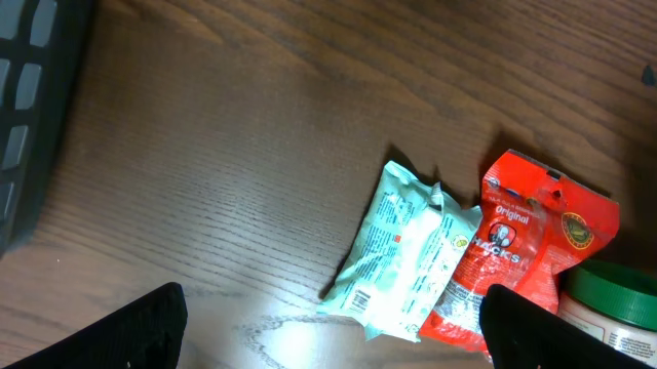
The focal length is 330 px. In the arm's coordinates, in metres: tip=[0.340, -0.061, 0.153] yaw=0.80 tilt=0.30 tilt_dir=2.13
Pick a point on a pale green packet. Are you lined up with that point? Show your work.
Pale green packet: at (416, 232)
Spot straight below the gripper: (314, 192)
Offset right in the image ≈ 0.071 m
Offset up in the image ≈ -0.023 m
Image right, in the arm's axes = (cos(yaw), sin(yaw)) = (cos(0.80), sin(0.80)) = (0.697, 0.717)
Image up, in the arm's axes = (-sin(yaw), cos(yaw)) = (-0.717, 0.697)
Move = offset right × image right + offset up × image up = 0.071 × (0.697, 0.717) + (-0.023) × (-0.717, 0.697) = (0.066, 0.035) m
New position = tip + move = (0.340, -0.061) + (0.066, 0.035) = (0.406, -0.026) m
Length of the move = √(0.066² + 0.035²) = 0.075 m
Lined up (within 0.02 m)? 0.075 ≥ 0.02, so no
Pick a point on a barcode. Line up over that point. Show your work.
Barcode: at (361, 298)
Spot straight below the gripper: (314, 192)
Offset right in the image ≈ 0.035 m
Offset up in the image ≈ -0.078 m
Image right, in the arm's axes = (cos(yaw), sin(yaw)) = (cos(0.80), sin(0.80)) = (0.697, 0.717)
Image up, in the arm's axes = (-sin(yaw), cos(yaw)) = (-0.717, 0.697)
Move = offset right × image right + offset up × image up = 0.035 × (0.697, 0.717) + (-0.078) × (-0.717, 0.697) = (0.080, -0.029) m
New position = tip + move = (0.340, -0.061) + (0.080, -0.029) = (0.420, -0.090) m
Length of the move = √(0.080² + (-0.029)²) = 0.085 m
Lined up before the move (within 0.02 m)? 0.085 ≥ 0.02, so no
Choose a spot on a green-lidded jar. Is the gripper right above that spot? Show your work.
Green-lidded jar: at (608, 302)
Spot straight below the gripper: (314, 192)
Offset right in the image ≈ 0.201 m
Offset up in the image ≈ -0.066 m
Image right, in the arm's axes = (cos(yaw), sin(yaw)) = (cos(0.80), sin(0.80)) = (0.697, 0.717)
Image up, in the arm's axes = (-sin(yaw), cos(yaw)) = (-0.717, 0.697)
Move = offset right × image right + offset up × image up = 0.201 × (0.697, 0.717) + (-0.066) × (-0.717, 0.697) = (0.187, 0.098) m
New position = tip + move = (0.340, -0.061) + (0.187, 0.098) = (0.527, 0.037) m
Length of the move = √(0.187² + 0.098²) = 0.211 m
Lined up (within 0.02 m)? 0.211 ≥ 0.02, so no
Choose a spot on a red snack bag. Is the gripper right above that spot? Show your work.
Red snack bag: at (550, 220)
Spot straight below the gripper: (314, 192)
Offset right in the image ≈ 0.168 m
Offset up in the image ≈ -0.014 m
Image right, in the arm's axes = (cos(yaw), sin(yaw)) = (cos(0.80), sin(0.80)) = (0.697, 0.717)
Image up, in the arm's axes = (-sin(yaw), cos(yaw)) = (-0.717, 0.697)
Move = offset right × image right + offset up × image up = 0.168 × (0.697, 0.717) + (-0.014) × (-0.717, 0.697) = (0.127, 0.111) m
New position = tip + move = (0.340, -0.061) + (0.127, 0.111) = (0.467, 0.050) m
Length of the move = √(0.127² + 0.111²) = 0.169 m
Lined up (within 0.02 m)? 0.169 ≥ 0.02, so no
